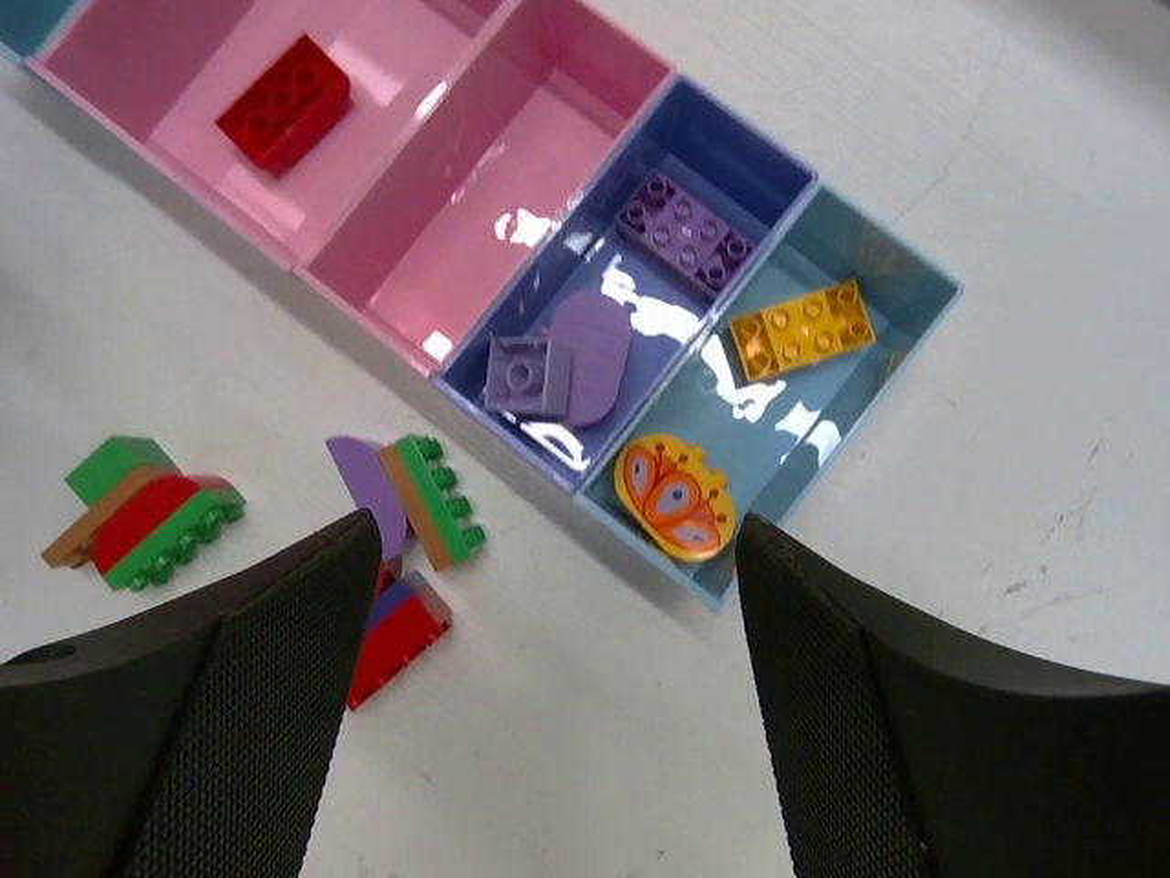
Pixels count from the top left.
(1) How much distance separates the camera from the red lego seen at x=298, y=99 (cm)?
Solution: ~35.7 centimetres
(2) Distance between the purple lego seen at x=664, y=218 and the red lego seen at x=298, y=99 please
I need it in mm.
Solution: ~194 millimetres
